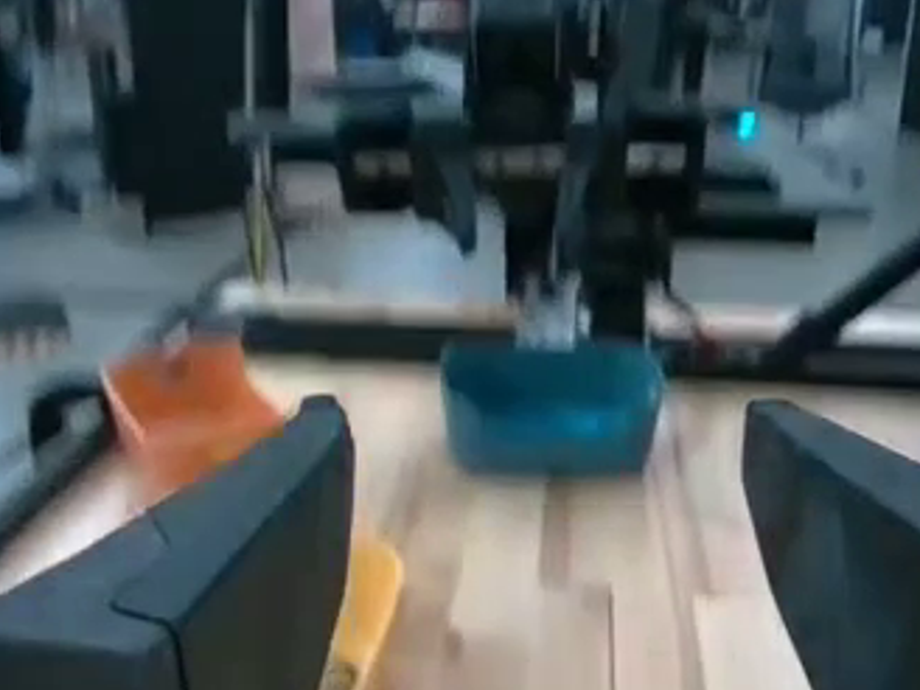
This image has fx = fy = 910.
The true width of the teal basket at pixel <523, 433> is 0.142 meters.
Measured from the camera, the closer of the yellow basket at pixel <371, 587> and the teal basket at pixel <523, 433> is the yellow basket.
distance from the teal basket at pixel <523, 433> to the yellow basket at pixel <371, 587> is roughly 0.182 meters
